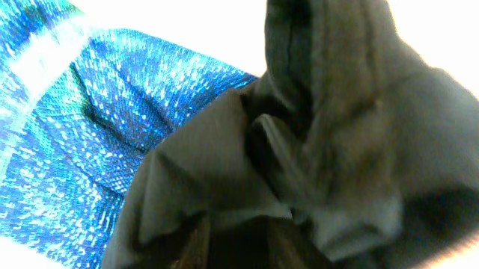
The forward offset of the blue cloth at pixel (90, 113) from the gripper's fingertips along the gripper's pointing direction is 56mm.
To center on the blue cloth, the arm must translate left.
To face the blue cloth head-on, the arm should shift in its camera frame up.
